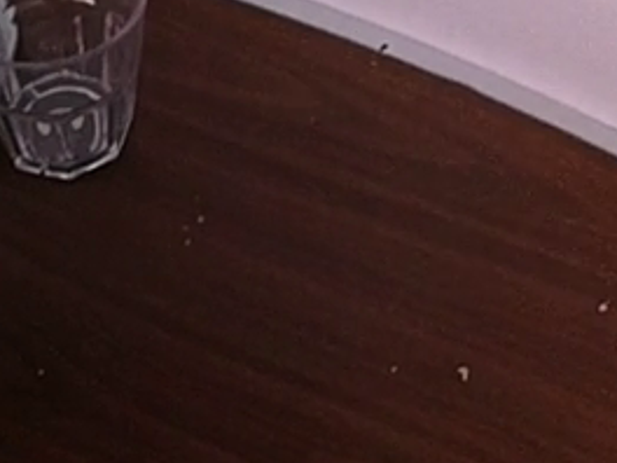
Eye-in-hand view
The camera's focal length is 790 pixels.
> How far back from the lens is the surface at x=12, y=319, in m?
The depth is 0.321 m.
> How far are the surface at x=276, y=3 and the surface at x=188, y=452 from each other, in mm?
Estimated: 269 mm.
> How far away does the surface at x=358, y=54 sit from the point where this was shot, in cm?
Maybe 43.2 cm.
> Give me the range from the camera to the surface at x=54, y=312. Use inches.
Approximately 12.8 in.
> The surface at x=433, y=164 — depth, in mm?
Somewhere near 400 mm.
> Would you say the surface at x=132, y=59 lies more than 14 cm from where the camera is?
yep
